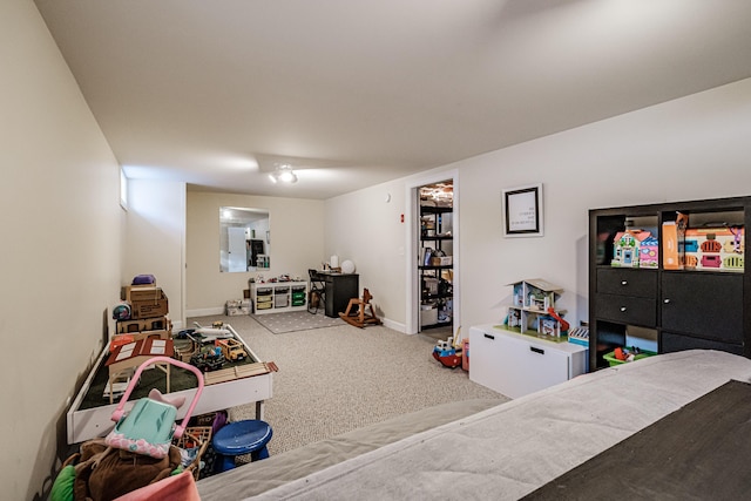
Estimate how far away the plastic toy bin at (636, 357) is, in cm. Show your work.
Opposite edges: (608, 364), (656, 353)
Real size ≈ 34.4 cm
Size in the image = √((656 - 608)² + (364 - 353)²) = 49 px
Focal length ≈ 350 px
Distance = focal length × real size / size in the image = 350 × 34.4 / 49 = 245.7 cm
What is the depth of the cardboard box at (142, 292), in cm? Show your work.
Opposite edges: (120, 295), (162, 290)
Real size ≈ 35.6 cm
Size in the image = √((162 - 120)² + (295 - 290)²) = 42 px
Distance = focal length × real size / size in the image = 350 × 35.6 / 42 = 296.7 cm
